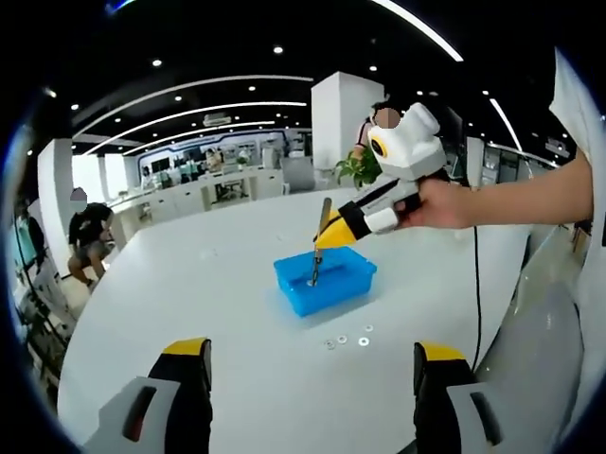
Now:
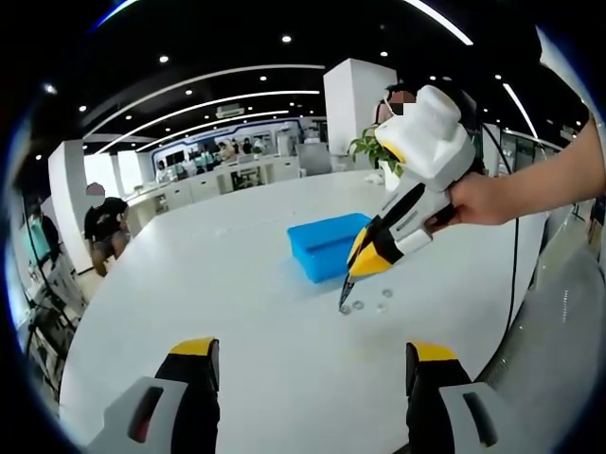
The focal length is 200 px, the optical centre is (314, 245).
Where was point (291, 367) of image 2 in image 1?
[283, 395]
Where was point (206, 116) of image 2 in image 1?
[194, 124]
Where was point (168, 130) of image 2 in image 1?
[155, 135]
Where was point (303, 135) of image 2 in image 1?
[288, 147]
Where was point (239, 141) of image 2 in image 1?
[224, 150]
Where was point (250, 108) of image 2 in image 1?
[237, 117]
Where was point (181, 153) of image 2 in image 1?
[166, 160]
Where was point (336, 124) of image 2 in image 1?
[321, 138]
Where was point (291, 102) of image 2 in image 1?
[277, 113]
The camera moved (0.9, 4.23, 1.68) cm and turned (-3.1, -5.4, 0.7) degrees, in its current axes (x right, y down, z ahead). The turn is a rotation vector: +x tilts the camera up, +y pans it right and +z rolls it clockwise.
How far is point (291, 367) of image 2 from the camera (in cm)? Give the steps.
In image 1: (283, 395)
Lens distortion: too large to triangulate
Estimated depth ≈ 19.7 cm
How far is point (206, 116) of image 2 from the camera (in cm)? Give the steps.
In image 1: (194, 124)
Lens distortion: too large to triangulate
Estimated depth ≈ 393.7 cm
